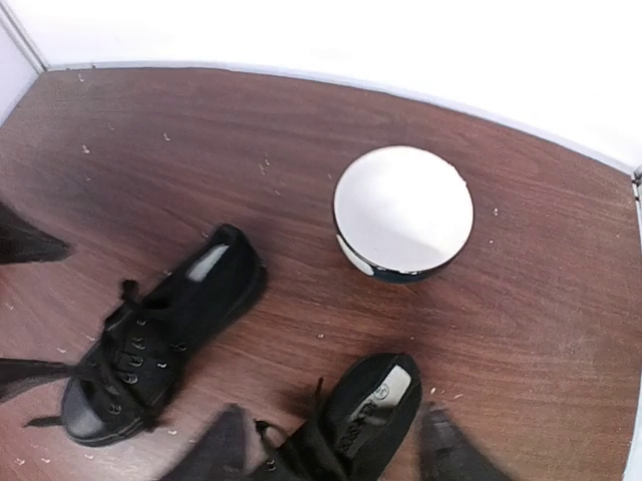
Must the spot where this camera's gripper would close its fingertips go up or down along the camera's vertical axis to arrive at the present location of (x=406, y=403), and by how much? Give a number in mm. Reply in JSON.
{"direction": "down", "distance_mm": 55}

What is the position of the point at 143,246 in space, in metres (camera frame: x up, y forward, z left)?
(-0.008, 0.323, 0.191)

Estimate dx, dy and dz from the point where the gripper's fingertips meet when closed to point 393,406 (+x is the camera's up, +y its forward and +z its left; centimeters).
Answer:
(-5.5, 10.8, -4.2)

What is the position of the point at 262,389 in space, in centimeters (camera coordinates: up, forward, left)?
(-12.7, 26.5, 5.4)

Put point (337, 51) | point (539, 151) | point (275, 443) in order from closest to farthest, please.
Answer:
point (275, 443) → point (539, 151) → point (337, 51)

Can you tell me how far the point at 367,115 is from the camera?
0.378 m

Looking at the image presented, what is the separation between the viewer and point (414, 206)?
10.15 inches

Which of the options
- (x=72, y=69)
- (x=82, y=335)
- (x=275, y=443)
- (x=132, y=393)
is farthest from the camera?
(x=72, y=69)

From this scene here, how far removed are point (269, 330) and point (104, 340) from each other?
0.492 feet

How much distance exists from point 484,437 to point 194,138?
0.437 meters

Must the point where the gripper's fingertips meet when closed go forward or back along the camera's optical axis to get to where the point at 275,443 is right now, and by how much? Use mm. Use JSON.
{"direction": "forward", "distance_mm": 111}

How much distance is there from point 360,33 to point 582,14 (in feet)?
0.842

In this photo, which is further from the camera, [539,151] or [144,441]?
[539,151]

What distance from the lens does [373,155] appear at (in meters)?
0.277

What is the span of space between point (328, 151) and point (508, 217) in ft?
0.668

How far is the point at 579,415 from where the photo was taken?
233mm

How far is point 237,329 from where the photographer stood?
28.7 cm

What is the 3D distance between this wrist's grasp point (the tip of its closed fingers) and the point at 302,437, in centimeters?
13.6

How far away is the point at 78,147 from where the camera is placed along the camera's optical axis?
0.390m

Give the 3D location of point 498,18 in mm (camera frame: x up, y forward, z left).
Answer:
(233, 276, -182)

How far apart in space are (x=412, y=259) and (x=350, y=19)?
289 millimetres

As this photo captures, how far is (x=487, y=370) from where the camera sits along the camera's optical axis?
26.1 centimetres

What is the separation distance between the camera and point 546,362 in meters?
0.258

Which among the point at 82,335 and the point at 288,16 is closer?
the point at 82,335

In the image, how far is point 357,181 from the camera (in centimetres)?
26.8

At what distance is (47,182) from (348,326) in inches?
17.87
